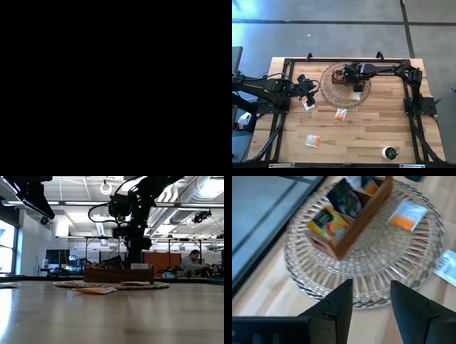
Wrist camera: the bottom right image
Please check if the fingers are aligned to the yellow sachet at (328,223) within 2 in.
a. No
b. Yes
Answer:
a.
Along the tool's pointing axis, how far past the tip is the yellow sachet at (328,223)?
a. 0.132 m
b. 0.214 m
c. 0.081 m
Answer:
b.
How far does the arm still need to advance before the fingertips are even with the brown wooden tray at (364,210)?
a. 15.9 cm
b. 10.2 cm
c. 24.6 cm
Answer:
c.
